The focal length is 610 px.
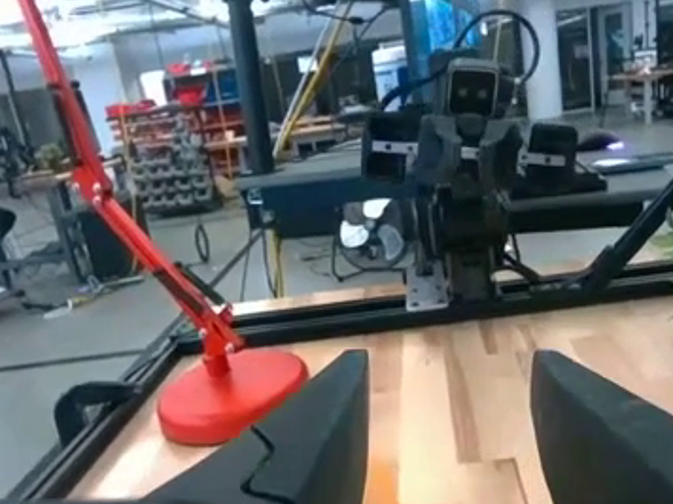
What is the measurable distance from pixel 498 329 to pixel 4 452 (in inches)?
90.13

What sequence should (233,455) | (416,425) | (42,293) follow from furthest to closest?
1. (42,293)
2. (416,425)
3. (233,455)

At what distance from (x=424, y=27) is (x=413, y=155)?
1.774 ft

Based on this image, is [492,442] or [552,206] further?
[552,206]

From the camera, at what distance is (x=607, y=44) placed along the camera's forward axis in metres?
4.046

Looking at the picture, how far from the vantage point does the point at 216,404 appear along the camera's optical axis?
1.836 ft

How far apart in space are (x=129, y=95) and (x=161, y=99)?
21.3 cm

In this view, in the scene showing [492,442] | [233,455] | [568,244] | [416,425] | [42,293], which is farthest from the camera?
[42,293]

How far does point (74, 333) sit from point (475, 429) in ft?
11.132

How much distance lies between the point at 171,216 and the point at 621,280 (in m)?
4.219

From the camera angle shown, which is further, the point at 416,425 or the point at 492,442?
the point at 416,425

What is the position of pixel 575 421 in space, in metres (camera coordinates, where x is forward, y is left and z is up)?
(0.081, -0.033, -0.024)

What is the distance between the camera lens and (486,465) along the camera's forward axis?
43.5 centimetres

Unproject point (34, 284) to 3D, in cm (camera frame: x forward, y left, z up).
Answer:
(415.6, 193.9, -21.2)

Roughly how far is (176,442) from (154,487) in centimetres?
6.1

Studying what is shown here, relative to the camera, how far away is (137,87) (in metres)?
4.440

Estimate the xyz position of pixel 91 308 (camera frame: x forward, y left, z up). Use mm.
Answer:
(3917, 1493, -352)

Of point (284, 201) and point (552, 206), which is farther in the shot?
point (284, 201)

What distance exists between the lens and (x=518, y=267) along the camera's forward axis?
73.6 cm

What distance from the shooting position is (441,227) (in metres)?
0.683

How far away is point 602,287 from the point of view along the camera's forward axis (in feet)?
2.220

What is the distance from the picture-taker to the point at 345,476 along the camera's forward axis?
3.13 inches

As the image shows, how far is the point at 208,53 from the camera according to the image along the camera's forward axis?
448.2 centimetres
